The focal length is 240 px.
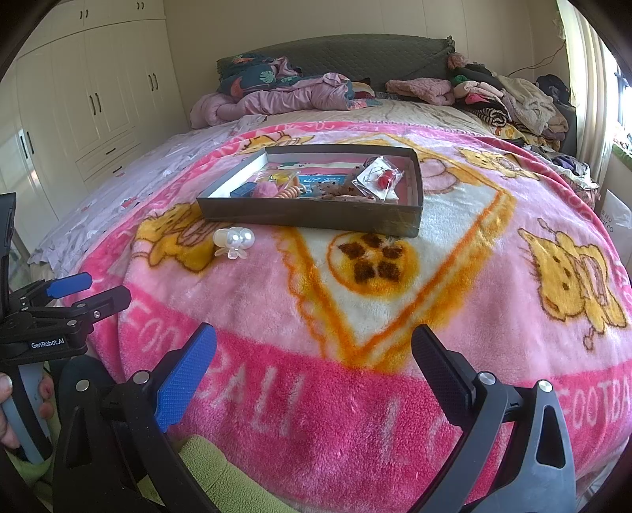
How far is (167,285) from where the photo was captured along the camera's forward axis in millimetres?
250

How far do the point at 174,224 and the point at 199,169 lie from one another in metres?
0.264

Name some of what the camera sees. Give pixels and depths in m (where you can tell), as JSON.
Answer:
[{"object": "orange spiral band", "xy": [290, 192]}, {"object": "pearly white hair clip", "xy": [234, 242], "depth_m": 0.246}, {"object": "dark headboard", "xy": [356, 55], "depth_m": 1.434}]

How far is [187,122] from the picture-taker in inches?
93.02

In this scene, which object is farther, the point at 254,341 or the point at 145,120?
the point at 145,120

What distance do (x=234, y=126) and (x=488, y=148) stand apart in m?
1.103

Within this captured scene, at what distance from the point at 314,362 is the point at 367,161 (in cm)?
29.7

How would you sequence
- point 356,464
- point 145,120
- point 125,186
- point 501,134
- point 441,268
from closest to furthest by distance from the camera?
1. point 356,464
2. point 441,268
3. point 125,186
4. point 501,134
5. point 145,120

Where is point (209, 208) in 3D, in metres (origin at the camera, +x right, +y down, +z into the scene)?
(-0.148, -0.073, 0.319)

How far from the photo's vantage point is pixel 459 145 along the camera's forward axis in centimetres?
52.4

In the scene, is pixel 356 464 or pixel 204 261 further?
pixel 204 261

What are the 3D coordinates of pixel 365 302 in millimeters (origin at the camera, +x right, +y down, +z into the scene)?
(46, 37, 206)

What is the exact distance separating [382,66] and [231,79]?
1.175m

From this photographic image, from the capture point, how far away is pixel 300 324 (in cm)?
19.9

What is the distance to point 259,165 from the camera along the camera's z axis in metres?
0.461

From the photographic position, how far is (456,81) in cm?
113.2

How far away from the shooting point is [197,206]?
370mm

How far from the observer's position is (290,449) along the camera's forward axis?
0.425 feet
